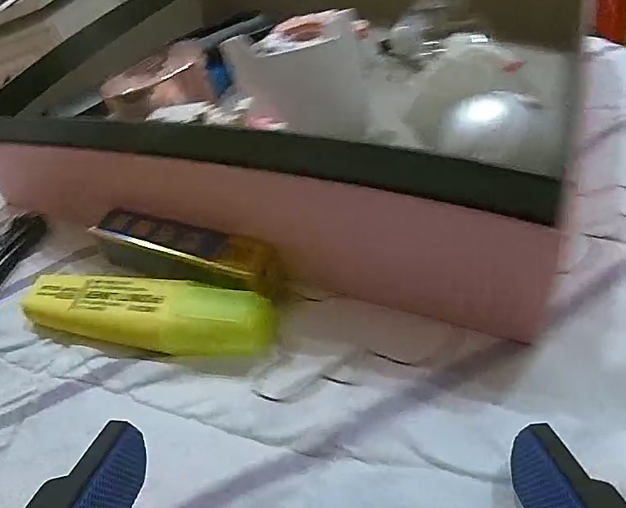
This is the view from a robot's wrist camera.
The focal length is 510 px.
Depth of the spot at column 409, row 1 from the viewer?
The spot at column 409, row 1 sits about 297mm away.
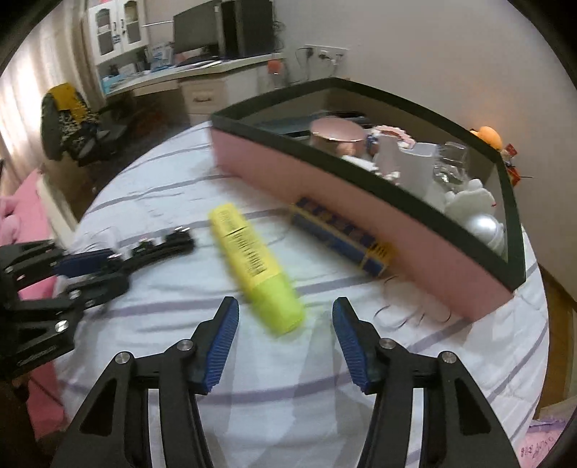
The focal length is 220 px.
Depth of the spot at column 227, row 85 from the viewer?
The spot at column 227, row 85 sits about 758mm away.
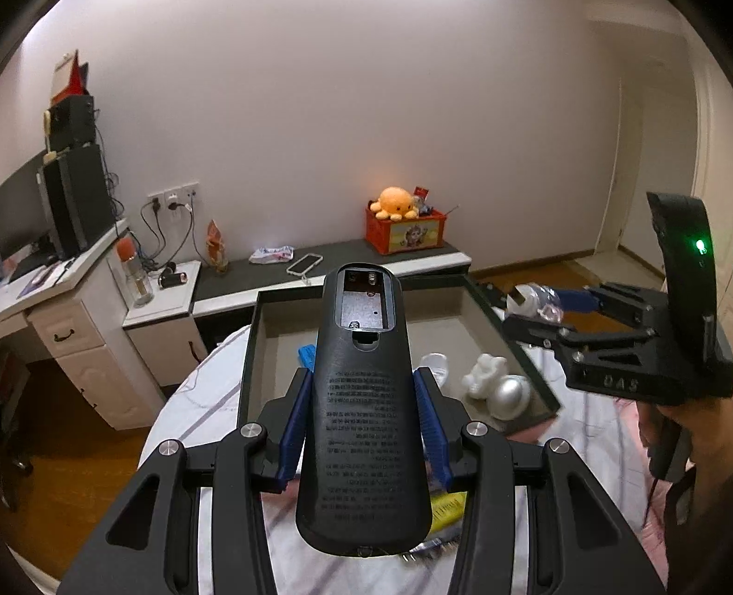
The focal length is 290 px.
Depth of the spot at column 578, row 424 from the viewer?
The spot at column 578, row 424 sits about 233mm away.
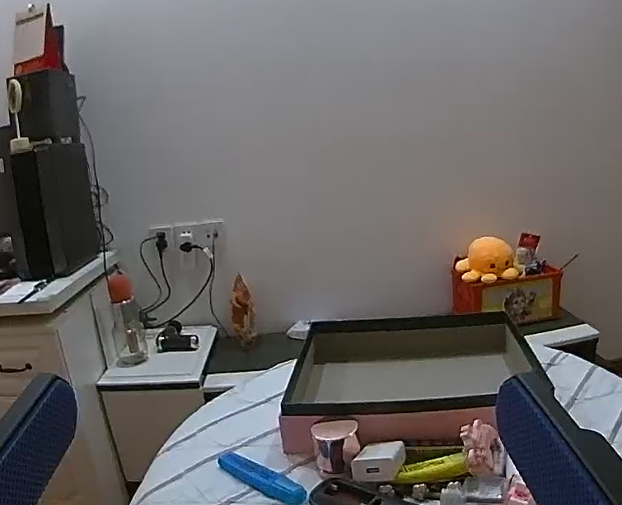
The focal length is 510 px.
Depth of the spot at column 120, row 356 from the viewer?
The spot at column 120, row 356 sits about 1389mm away.
